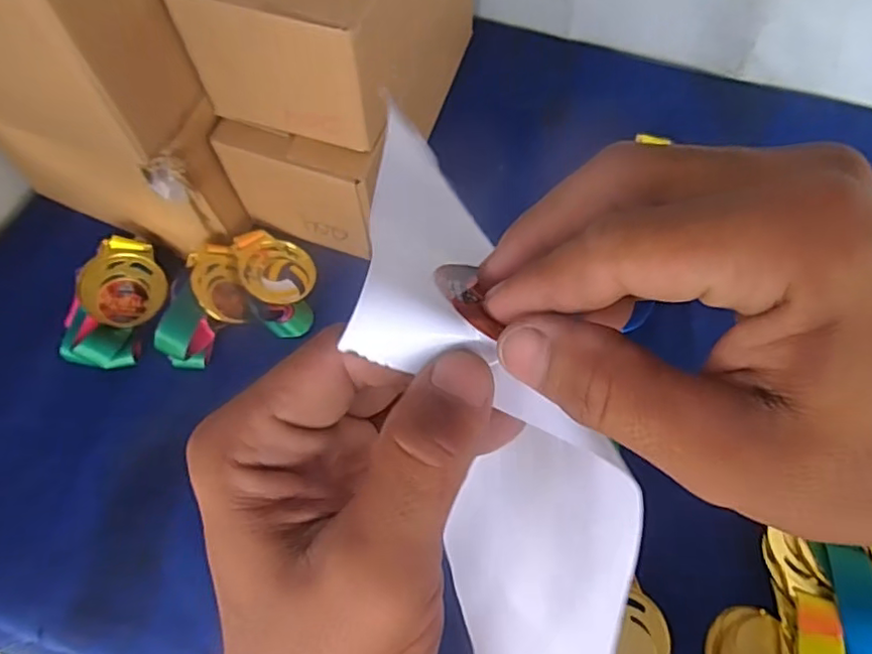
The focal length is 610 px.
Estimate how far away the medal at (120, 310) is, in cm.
50.7
